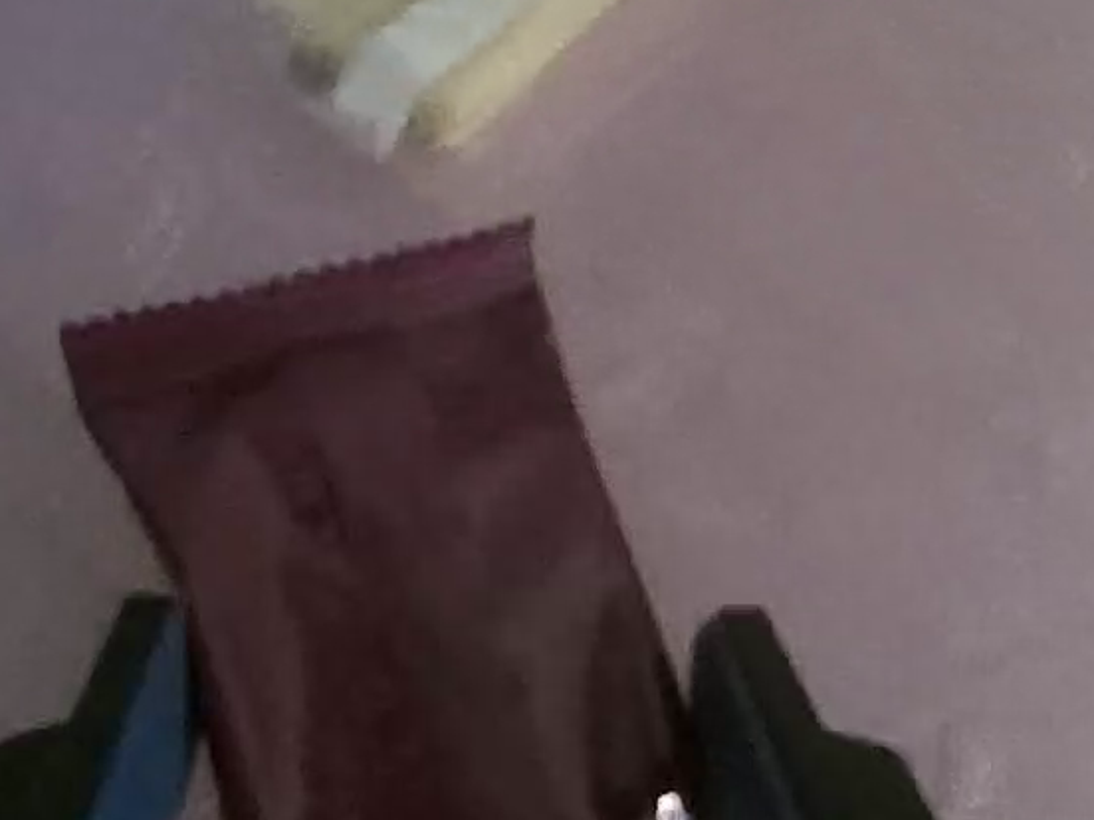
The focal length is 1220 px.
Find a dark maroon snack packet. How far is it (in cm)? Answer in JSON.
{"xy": [409, 618], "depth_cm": 11.6}
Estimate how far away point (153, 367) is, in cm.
12.8
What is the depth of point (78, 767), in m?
0.087
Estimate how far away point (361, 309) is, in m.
0.131
